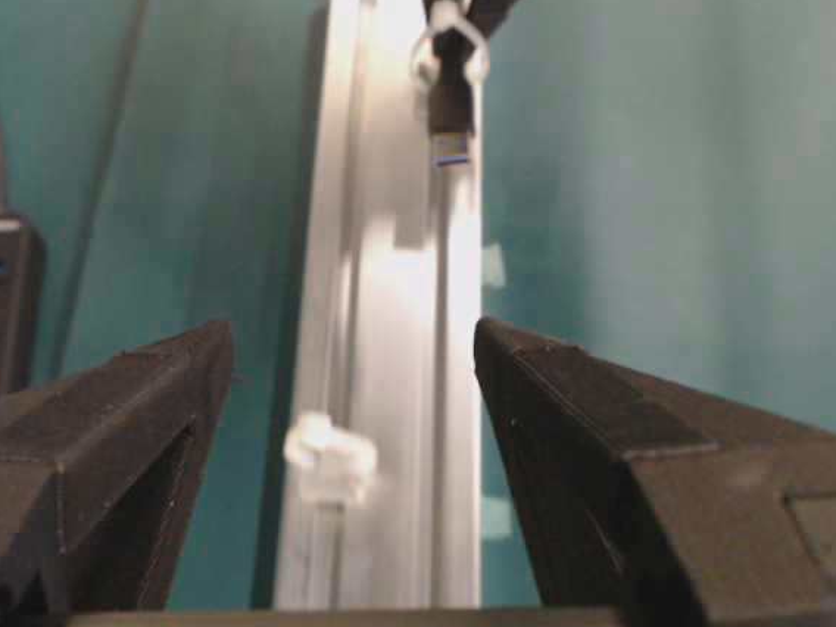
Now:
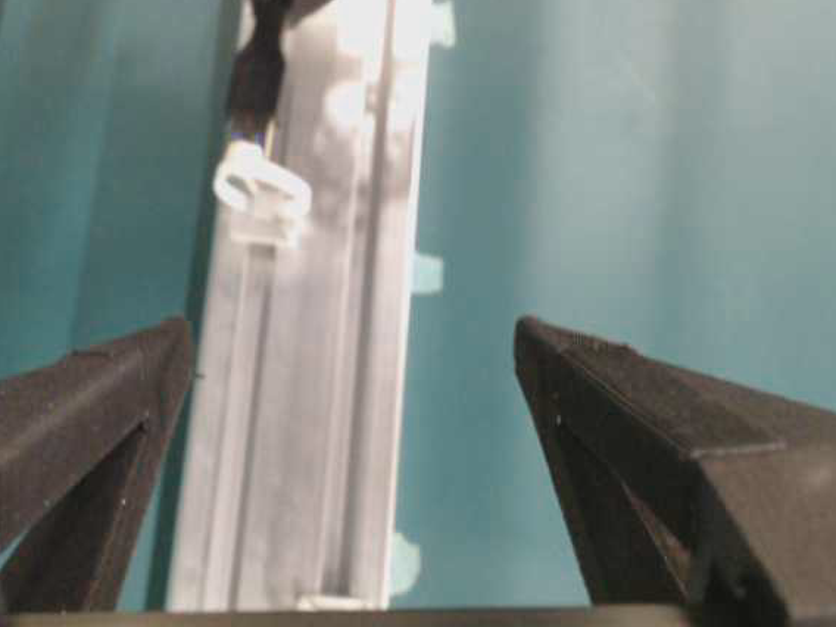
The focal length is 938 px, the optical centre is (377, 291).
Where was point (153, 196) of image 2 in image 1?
[224, 448]
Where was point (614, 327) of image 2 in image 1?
hidden
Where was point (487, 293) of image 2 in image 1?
hidden
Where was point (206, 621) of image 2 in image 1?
on the gripper
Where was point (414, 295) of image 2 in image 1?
[482, 537]
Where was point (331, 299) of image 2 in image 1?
[401, 549]
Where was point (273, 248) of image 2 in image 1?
[341, 499]
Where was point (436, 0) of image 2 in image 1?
[485, 243]
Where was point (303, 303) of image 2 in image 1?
[374, 555]
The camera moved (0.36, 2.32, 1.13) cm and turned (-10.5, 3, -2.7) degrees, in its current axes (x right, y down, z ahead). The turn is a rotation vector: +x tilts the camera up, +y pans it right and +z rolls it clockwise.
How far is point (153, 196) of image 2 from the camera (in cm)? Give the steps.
Same point in image 1: (224, 448)
Lens distortion: small
With the camera's turn undone = (224, 448) rotated by (10.5, -3, 2.7) degrees = (172, 267)
Disparity in y = 267 − 196 = 71 px
Pixels from centre = 267 − 291 = -24 px
Depth = (focal length × move down − pixels from centre × move ahead) / disparity = (938 × 2.32 − (-24) × 1.13) / 71 = (2176.16 − (-27.12)) / 71 = 2203.28 / 71 = 31.0 cm
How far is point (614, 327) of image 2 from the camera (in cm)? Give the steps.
Same point in image 1: hidden, so can't triangulate
Estimated depth ≈ 30.8 cm
